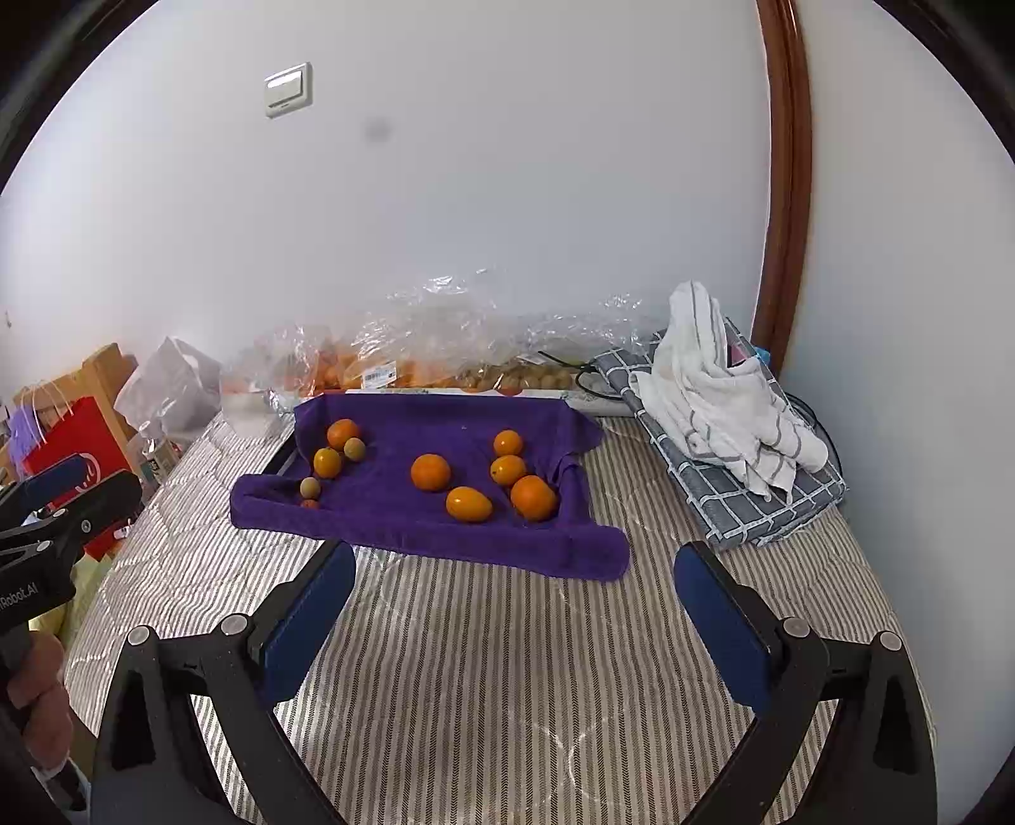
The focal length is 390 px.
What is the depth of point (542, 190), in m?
0.486
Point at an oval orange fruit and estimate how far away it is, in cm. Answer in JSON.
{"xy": [463, 502], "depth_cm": 34.5}
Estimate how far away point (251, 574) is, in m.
0.296
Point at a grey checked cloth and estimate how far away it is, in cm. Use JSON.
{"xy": [734, 516], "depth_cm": 31.5}
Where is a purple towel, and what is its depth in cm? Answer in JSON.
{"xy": [372, 505], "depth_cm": 37.0}
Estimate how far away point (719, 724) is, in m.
0.187
